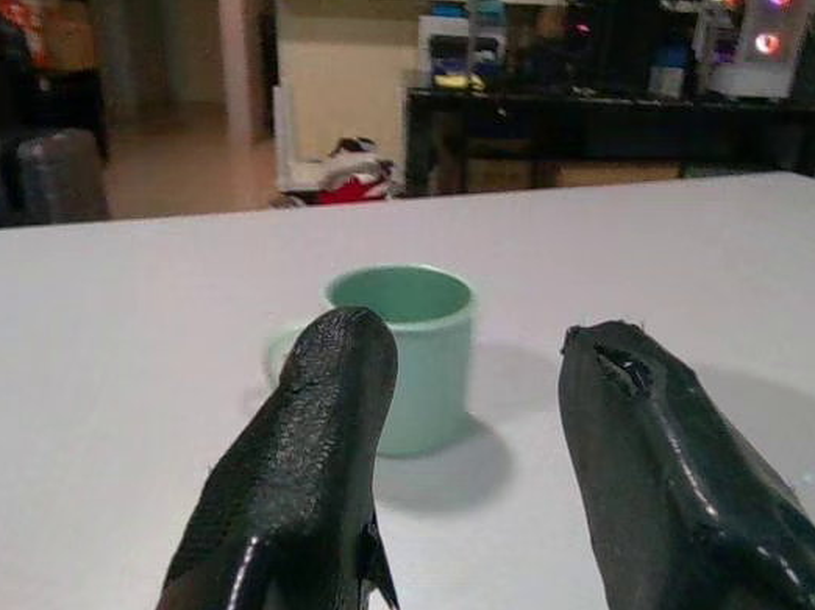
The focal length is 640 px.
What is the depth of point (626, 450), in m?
0.073
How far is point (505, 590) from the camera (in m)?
0.258
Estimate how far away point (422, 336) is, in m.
0.299
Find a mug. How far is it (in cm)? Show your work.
Position in the image: (423, 303)
Edge pixels: (389, 265), (449, 441)
Size in the image = sqrt((449 - 389)**2 + (441 - 265)**2) = 186 px
True size ~ 10.2 cm
Distance = focal length * true size / size in the image = 640 * 10.2 / 186 = 35.1 cm
